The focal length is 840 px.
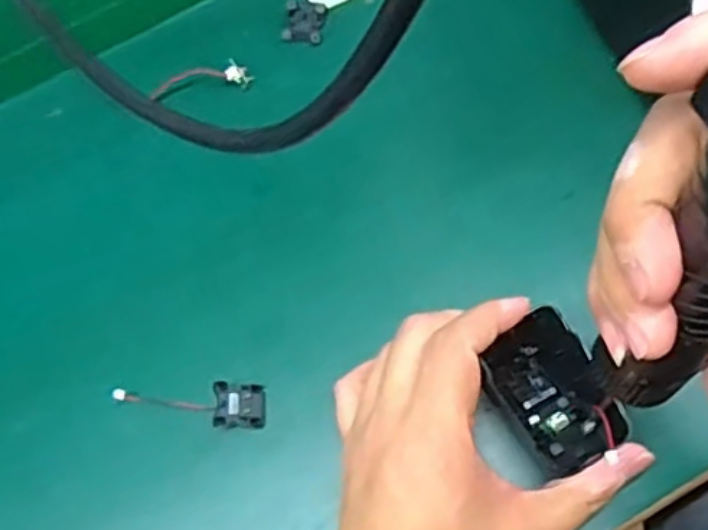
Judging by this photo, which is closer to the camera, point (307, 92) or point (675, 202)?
point (675, 202)

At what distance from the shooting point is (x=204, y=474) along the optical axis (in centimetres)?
39.2

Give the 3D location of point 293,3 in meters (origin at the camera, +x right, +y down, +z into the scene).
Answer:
(-0.032, -0.140, 0.460)

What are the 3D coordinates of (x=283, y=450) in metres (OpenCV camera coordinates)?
(-0.033, 0.087, 0.393)

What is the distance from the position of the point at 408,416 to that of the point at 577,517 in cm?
8.2

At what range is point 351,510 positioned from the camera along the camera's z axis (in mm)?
339

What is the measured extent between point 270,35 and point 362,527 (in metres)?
0.264

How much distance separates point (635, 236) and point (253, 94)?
0.273m

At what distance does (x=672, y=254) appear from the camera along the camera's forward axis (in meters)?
0.214

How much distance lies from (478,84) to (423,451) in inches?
8.50

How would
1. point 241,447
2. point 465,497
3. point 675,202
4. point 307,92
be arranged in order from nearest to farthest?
point 675,202 < point 465,497 < point 241,447 < point 307,92

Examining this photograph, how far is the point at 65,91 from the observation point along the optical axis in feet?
1.490

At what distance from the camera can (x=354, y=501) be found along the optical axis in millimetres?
338

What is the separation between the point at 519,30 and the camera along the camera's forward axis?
446 mm

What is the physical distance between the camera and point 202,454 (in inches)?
15.51

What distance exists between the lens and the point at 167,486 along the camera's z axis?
39.3cm

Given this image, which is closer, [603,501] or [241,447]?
[603,501]

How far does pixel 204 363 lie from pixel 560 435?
0.560 feet

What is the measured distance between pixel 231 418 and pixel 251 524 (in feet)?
0.161

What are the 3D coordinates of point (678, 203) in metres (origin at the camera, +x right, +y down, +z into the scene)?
(0.085, -0.016, 0.215)

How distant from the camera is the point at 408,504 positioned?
0.314m

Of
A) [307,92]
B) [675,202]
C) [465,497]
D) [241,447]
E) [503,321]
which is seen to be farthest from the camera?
[307,92]
